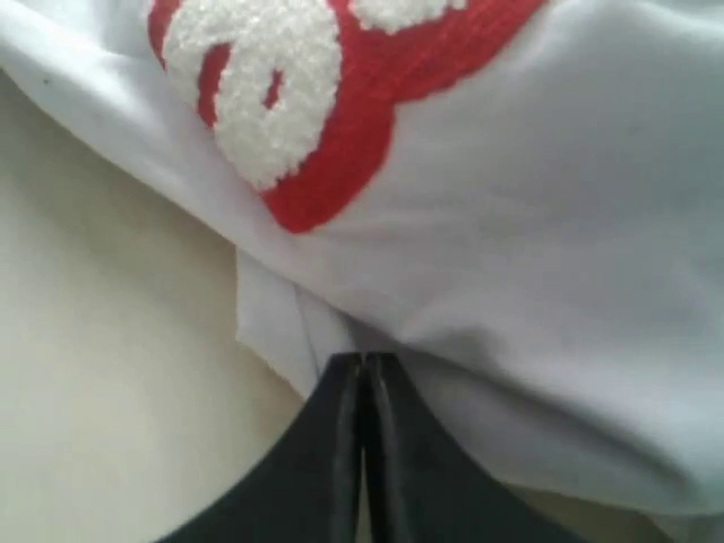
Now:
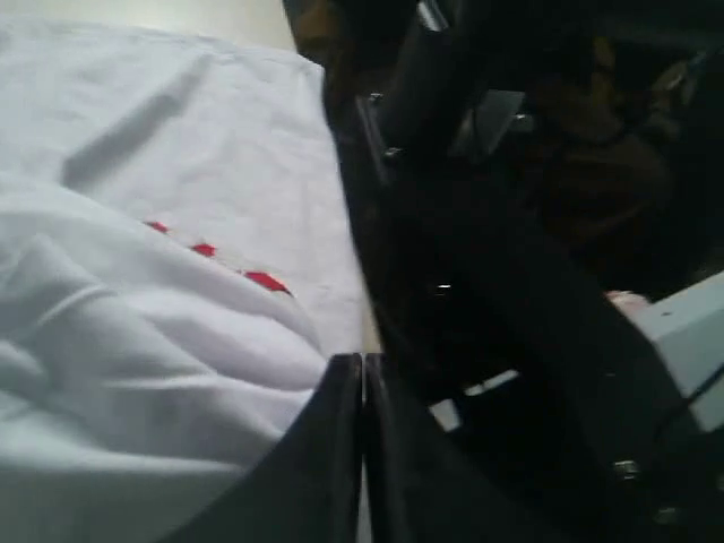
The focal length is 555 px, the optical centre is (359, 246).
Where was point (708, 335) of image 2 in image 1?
out of view
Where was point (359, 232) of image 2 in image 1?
out of view
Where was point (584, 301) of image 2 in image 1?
out of view
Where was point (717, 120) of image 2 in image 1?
out of view
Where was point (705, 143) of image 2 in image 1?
out of view
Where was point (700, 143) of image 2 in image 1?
out of view
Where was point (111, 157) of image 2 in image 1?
out of view
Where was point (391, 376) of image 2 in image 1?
on the gripper
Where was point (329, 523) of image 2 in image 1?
on the gripper
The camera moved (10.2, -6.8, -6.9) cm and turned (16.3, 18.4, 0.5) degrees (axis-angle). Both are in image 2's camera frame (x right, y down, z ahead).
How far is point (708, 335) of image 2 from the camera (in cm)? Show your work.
Same point in image 1: out of view, so can't triangulate
Estimated depth ≈ 48.2 cm
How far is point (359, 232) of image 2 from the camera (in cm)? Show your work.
Same point in image 1: out of view, so can't triangulate
Estimated depth ≈ 38.3 cm
